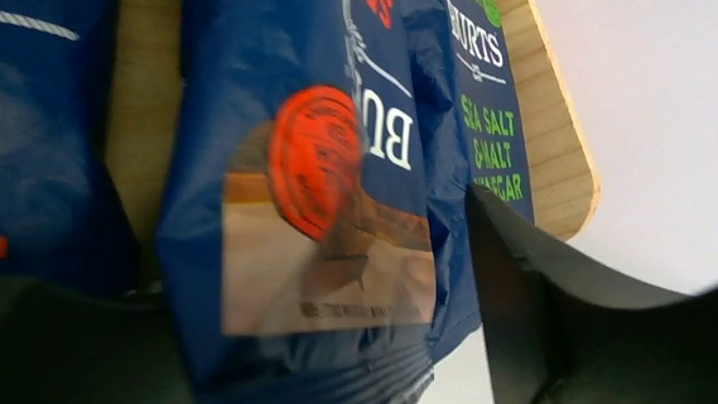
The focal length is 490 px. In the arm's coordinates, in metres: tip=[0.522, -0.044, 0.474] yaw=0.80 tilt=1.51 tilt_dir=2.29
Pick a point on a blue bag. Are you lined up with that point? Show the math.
Blue bag: at (66, 234)
Spot straight below the gripper: (399, 198)
Offset right in the image ~ -0.081 m
Offset up in the image ~ -0.040 m
Image right, in the arm's axes = (cos(yaw), sin(yaw)) = (cos(0.80), sin(0.80)) = (0.697, 0.717)
Image up, in the arm's axes = (-sin(yaw), cos(yaw)) = (-0.717, 0.697)
Move = offset right * image right + offset up * image up = -0.081 * (0.697, 0.717) + (-0.040) * (-0.717, 0.697) = (-0.028, -0.086) m
New position = tip + move = (0.522, -0.044) + (-0.028, -0.086) = (0.494, -0.130) m
Length of the move = sqrt((-0.028)**2 + (-0.086)**2) = 0.090 m
Lined up (within 0.02 m)? 0.090 >= 0.02, so no
